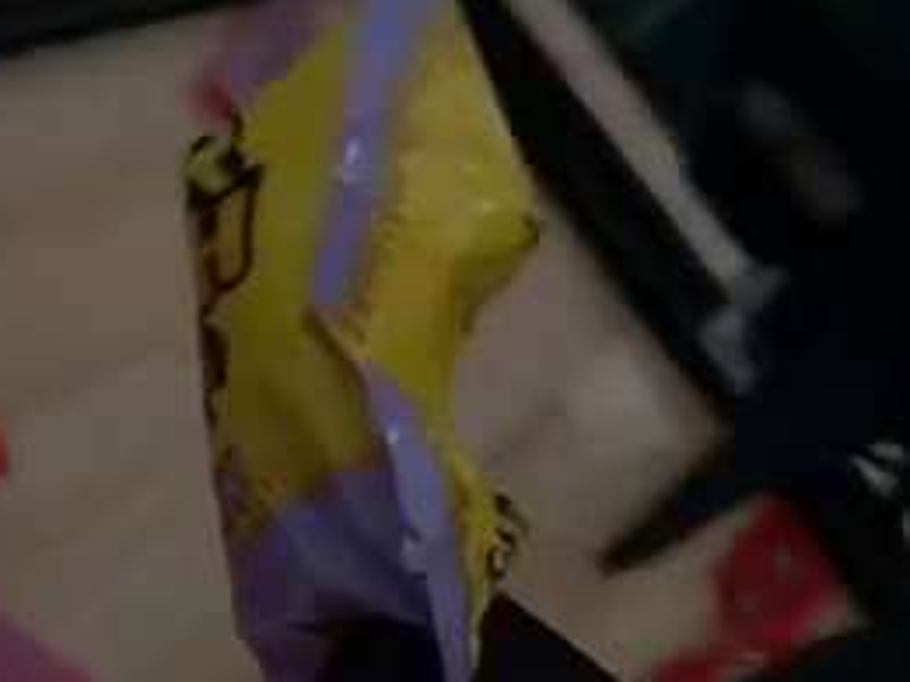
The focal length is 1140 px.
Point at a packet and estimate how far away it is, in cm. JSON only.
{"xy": [362, 232], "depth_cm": 9.4}
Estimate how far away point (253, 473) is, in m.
0.096
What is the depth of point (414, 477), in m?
0.090
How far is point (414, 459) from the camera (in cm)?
9.1
